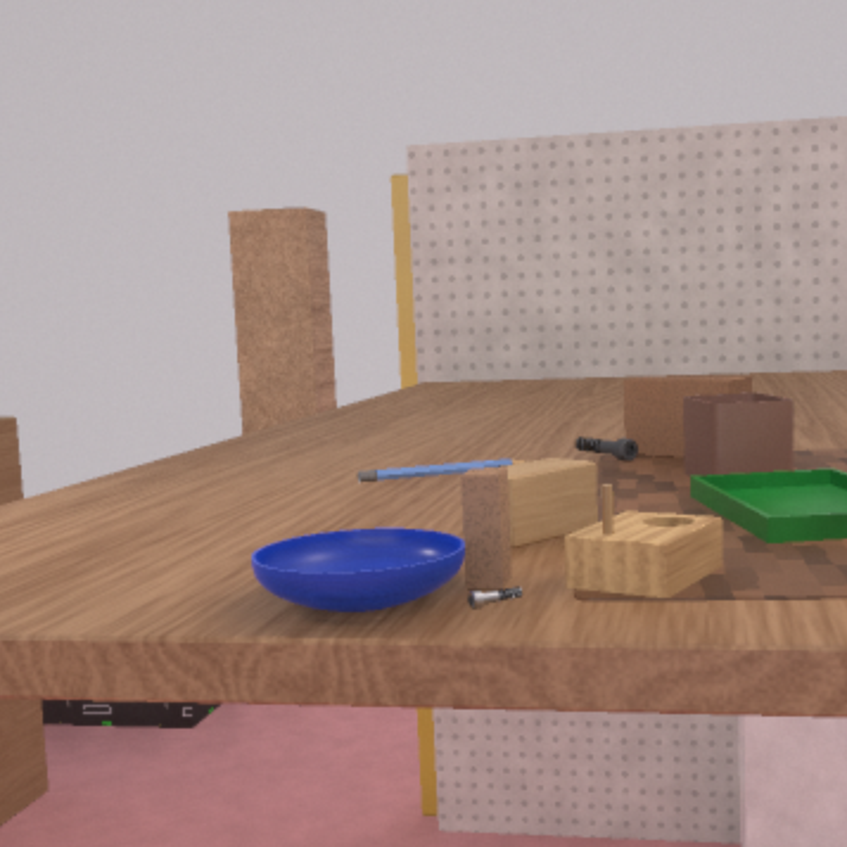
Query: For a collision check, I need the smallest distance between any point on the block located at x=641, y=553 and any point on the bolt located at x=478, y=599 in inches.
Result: 1.0 inches.
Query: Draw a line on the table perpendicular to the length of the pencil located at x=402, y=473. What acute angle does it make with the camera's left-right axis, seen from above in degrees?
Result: 75 deg.
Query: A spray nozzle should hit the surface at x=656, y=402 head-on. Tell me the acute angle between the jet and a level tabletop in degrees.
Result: 0 deg.
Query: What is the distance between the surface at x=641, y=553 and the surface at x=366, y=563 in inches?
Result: 5.5 inches.
